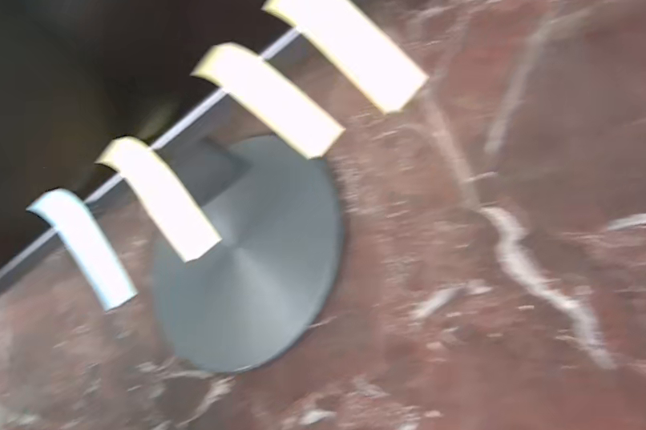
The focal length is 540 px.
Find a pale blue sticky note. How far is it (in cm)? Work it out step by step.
Location: (61, 208)
Opposite edges: (47, 193), (127, 299)
Size in pixels = sqrt((127 - 47)**2 + (299 - 193)**2) = 133 px
True size ~ 7.3 cm
Depth = focal length * true size / size in pixels = 540 * 7.3 / 133 = 29.6 cm
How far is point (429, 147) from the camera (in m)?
0.399
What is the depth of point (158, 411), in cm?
48.3
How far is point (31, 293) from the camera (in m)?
0.671
